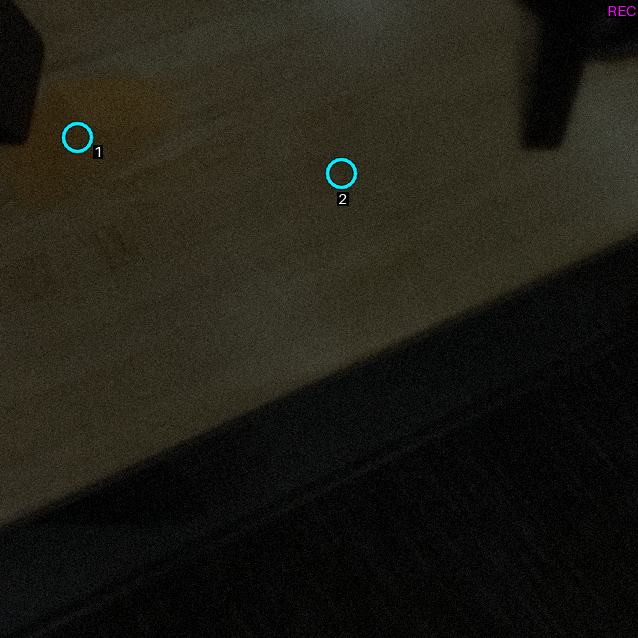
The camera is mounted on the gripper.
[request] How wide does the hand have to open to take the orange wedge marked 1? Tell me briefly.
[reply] Best guess: 0.059 m.
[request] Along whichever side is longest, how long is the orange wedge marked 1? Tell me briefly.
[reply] I make the orange wedge marked 1 about 0.101 m.
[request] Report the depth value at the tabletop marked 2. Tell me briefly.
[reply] About 0.548 m.
